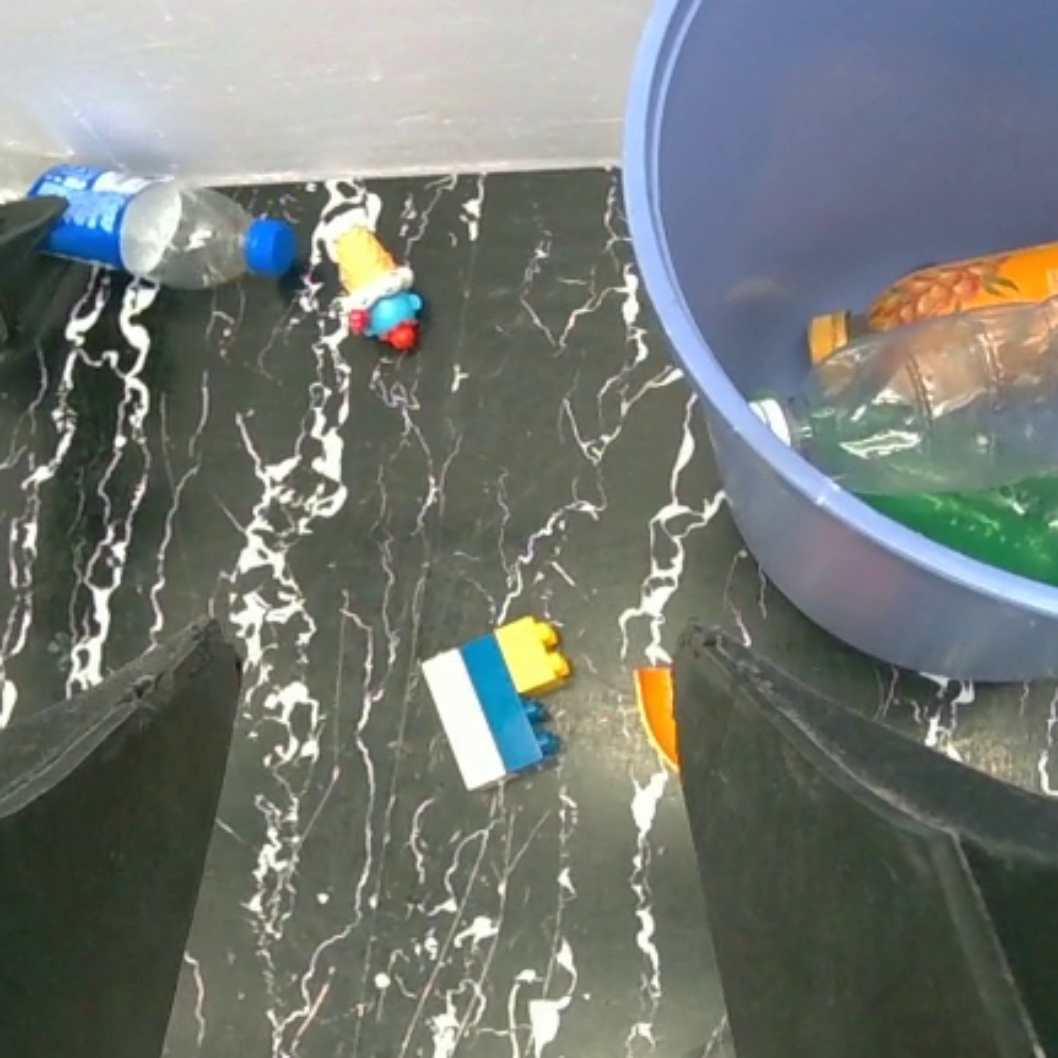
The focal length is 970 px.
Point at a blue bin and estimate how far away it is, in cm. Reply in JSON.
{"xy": [877, 99], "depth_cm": 34.4}
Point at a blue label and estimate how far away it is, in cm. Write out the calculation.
Location: (84, 234)
Edges: (74, 258), (95, 167)
Size in pixels = √((95 − 74)² + (258 − 167)²) = 93 px
Actual size ≈ 5.8 cm
Depth = focal length × actual size / size in pixels = 970 × 5.8 / 93 = 60.5 cm
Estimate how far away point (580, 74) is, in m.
0.49
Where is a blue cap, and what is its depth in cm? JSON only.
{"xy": [271, 236], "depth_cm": 55.4}
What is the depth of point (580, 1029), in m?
0.43
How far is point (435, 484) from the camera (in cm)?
52.6
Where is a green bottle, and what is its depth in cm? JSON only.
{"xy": [1044, 529], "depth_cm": 38.1}
